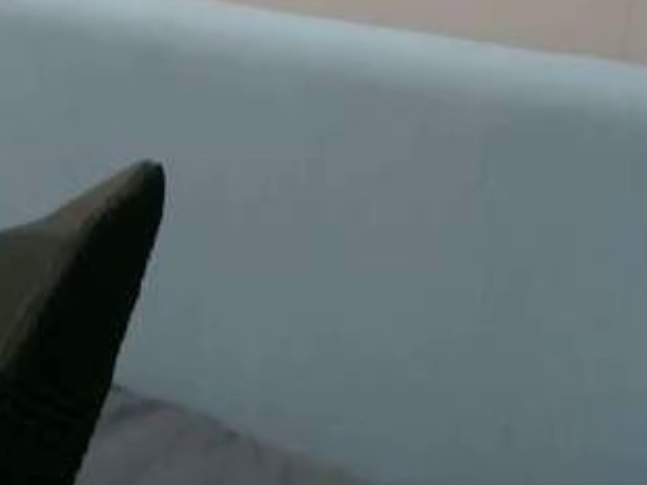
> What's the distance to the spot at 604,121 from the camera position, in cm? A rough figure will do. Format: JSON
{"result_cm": 38}
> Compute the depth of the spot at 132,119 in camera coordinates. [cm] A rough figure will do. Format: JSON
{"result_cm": 48}
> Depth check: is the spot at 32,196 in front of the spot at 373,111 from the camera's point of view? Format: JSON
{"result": false}
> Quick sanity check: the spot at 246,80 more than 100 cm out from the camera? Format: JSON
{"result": false}
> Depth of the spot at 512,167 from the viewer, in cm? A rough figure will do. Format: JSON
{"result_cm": 40}
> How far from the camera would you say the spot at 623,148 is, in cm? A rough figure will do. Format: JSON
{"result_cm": 38}
